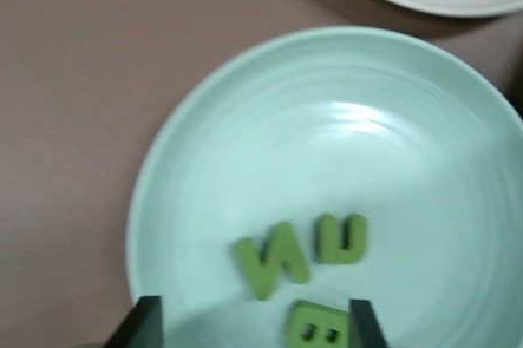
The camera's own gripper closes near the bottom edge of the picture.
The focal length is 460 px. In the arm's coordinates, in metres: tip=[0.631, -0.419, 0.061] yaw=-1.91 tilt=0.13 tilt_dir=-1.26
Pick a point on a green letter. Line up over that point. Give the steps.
Green letter: pixel (283, 250)
Where the gripper would land: (250, 288)
Offset right in the picture: about 0.016 m
Offset up in the picture: about 0.017 m
Picture right, in the arm's axes = (cos(yaw), sin(yaw)) = (cos(-1.91), sin(-1.91)) = (-0.333, -0.943)
Picture up, in the arm's axes = (-sin(yaw), cos(yaw)) = (0.943, -0.333)
Move = offset right * picture right + offset up * picture up = 0.016 * (-0.333, -0.943) + 0.017 * (0.943, -0.333) = (0.011, -0.021) m
Goal = tip + move = (0.631, -0.419) + (0.011, -0.021) = (0.642, -0.440) m
Length of the move = sqrt(0.011^2 + (-0.021)^2) = 0.024 m
Lined up to begin with (within 0.02 m)? 0.024 >= 0.02, so no
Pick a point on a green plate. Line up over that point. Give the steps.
Green plate: pixel (341, 123)
Where the gripper would land: (250, 288)
Offset right in the picture: about 0.046 m
Offset up in the picture: about 0.078 m
Picture right, in the arm's axes = (cos(yaw), sin(yaw)) = (cos(-1.91), sin(-1.91)) = (-0.333, -0.943)
Picture up, in the arm's axes = (-sin(yaw), cos(yaw)) = (0.943, -0.333)
Move = offset right * picture right + offset up * picture up = 0.046 * (-0.333, -0.943) + 0.078 * (0.943, -0.333) = (0.058, -0.069) m
Goal = tip + move = (0.631, -0.419) + (0.058, -0.069) = (0.689, -0.488) m
Length of the move = sqrt(0.058^2 + (-0.069)^2) = 0.090 m
Lined up to begin with (within 0.02 m)? 0.090 >= 0.02, so no
